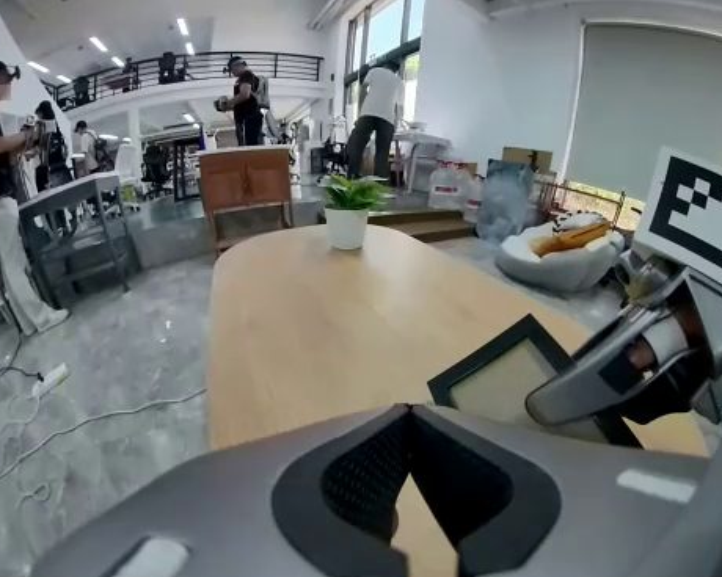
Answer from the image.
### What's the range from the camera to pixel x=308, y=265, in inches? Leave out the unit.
19.4

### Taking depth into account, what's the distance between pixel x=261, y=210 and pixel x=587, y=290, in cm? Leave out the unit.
257.1

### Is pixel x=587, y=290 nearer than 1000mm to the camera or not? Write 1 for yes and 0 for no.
0

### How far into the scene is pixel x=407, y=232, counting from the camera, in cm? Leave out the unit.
192.9

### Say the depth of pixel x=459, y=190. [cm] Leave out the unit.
233.4

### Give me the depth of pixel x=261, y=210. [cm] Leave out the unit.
183.5

